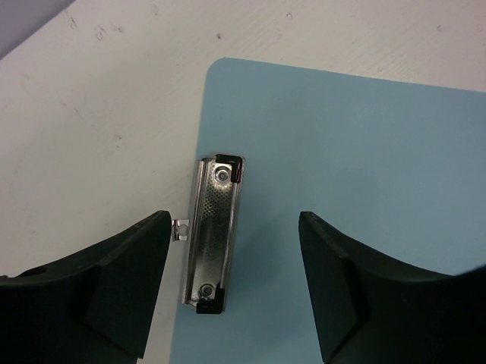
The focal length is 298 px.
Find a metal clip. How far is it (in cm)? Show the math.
Pixel: (216, 231)
Edge pixels: (200, 314), (221, 154)
Size in the image = √((221 - 200)² + (314 - 154)²) = 161 px
Actual size ≈ 9.5 cm
Depth = focal length · actual size / size in the image = 298 · 9.5 / 161 = 17.6 cm
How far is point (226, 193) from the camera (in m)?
0.172
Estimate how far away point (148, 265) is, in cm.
11.8
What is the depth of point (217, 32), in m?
0.179
